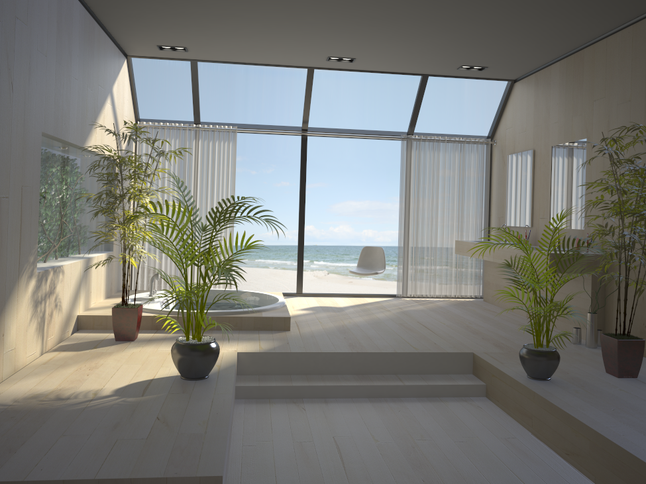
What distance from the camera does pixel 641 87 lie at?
4.68m

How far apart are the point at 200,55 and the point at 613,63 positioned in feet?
13.6

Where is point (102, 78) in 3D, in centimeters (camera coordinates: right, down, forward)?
(-209, -155, 550)

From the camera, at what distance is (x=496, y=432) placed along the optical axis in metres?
3.69

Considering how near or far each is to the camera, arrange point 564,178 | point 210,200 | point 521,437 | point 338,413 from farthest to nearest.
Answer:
1. point 210,200
2. point 564,178
3. point 338,413
4. point 521,437

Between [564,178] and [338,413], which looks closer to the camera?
[338,413]

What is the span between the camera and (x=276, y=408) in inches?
158

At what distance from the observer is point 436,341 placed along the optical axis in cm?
503

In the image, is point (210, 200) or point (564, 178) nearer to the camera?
point (564, 178)

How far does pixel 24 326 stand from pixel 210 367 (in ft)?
4.24

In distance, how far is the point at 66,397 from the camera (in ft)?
10.8

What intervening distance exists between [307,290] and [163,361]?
45.2 ft

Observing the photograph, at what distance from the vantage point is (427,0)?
4509 millimetres

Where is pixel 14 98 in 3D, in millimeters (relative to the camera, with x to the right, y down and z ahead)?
(-1873, -869, 3535)

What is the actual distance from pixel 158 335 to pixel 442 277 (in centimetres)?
391

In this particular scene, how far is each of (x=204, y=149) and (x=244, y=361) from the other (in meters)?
3.49

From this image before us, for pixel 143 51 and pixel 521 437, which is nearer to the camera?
pixel 521 437

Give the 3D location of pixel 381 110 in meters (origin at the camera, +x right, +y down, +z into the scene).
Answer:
(1.77, -4.00, 17.59)

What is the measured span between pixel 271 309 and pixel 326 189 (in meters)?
12.4

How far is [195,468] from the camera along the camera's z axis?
2.44 metres

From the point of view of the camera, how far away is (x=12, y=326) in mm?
3703

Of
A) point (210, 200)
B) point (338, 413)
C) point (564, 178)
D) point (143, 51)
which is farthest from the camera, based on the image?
point (210, 200)

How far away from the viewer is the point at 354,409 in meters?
4.03
